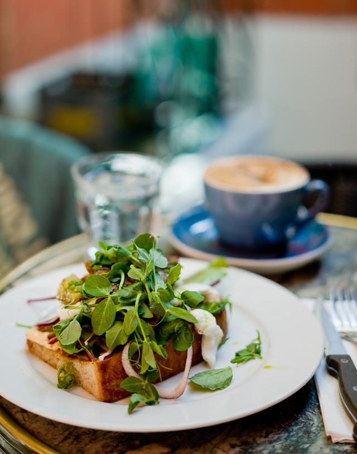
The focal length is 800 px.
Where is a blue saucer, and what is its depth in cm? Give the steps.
Pixel: (269, 262)
Opposite edges: (170, 235), (322, 252)
Size in the image = sqrt((322 - 170)^2 + (252 - 235)^2) = 153 px
True size: about 15.1 cm
Depth = focal length * true size / size in the image = 800 * 15.1 / 153 = 79.0 cm
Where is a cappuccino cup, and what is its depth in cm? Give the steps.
Pixel: (260, 199)
Opposite edges: (207, 199), (327, 198)
Size in the image = sqrt((327 - 207)^2 + (199 - 198)^2) = 120 px
True size: about 11.8 cm
Depth = focal length * true size / size in the image = 800 * 11.8 / 120 = 78.7 cm
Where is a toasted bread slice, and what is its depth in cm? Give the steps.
Pixel: (111, 366)
Opposite edges: (31, 352), (225, 334)
Size in the image = sqrt((225 - 31)^2 + (352 - 334)^2) = 195 px
True size: about 13.3 cm
Depth = focal length * true size / size in the image = 800 * 13.3 / 195 = 54.6 cm
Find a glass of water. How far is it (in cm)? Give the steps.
Pixel: (116, 194)
Opposite edges: (96, 241), (130, 152)
Size in the image = sqrt((130 - 96)^2 + (241 - 152)^2) = 95 px
True size: about 9.5 cm
Depth = focal length * true size / size in the image = 800 * 9.5 / 95 = 80.0 cm
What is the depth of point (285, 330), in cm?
59.8
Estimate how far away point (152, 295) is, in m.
0.551
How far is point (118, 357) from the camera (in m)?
0.541
